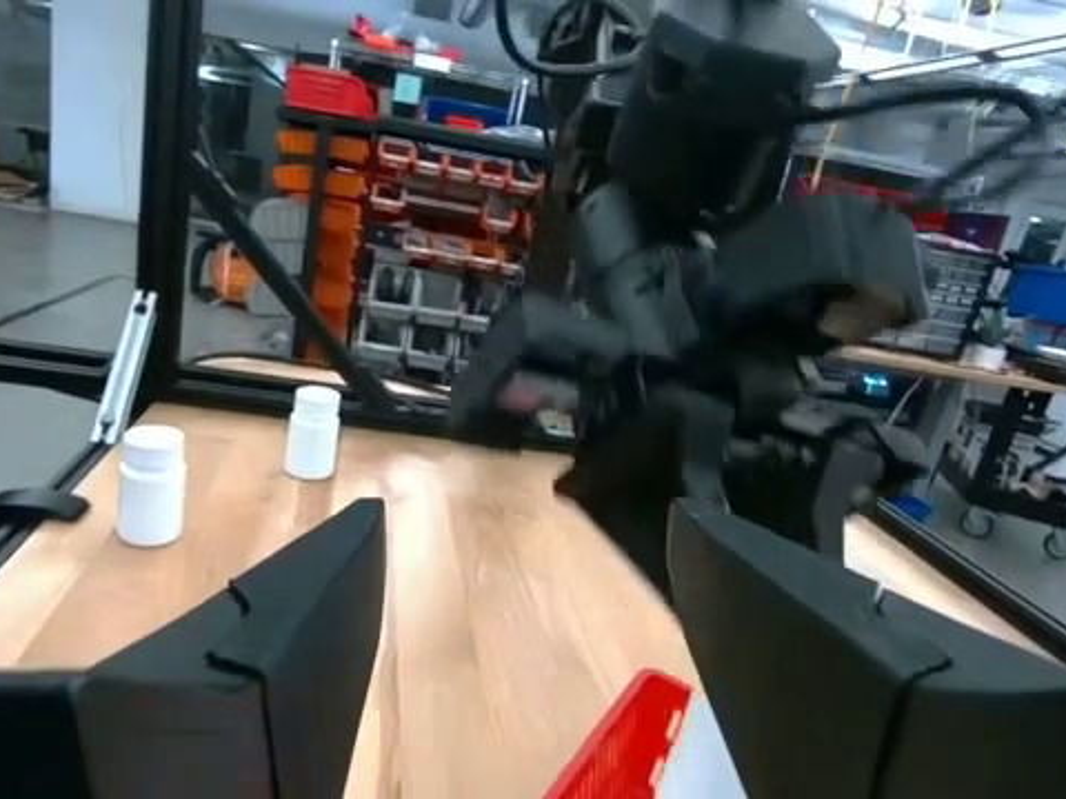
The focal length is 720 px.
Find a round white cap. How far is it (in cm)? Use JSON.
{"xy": [152, 453], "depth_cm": 44.5}
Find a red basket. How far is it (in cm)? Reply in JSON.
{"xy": [325, 89], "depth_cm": 240.0}
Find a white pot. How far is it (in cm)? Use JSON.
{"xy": [987, 356], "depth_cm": 265.2}
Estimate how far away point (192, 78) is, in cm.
61.8
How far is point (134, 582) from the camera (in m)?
0.427
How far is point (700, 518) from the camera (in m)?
0.095
